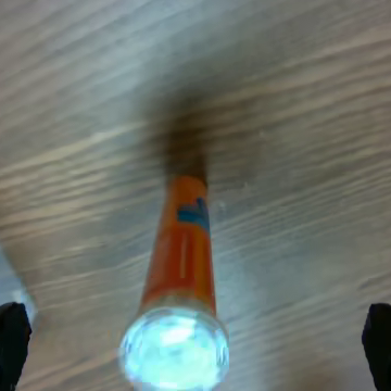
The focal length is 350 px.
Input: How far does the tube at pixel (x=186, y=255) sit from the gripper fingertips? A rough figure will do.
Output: About 5 centimetres
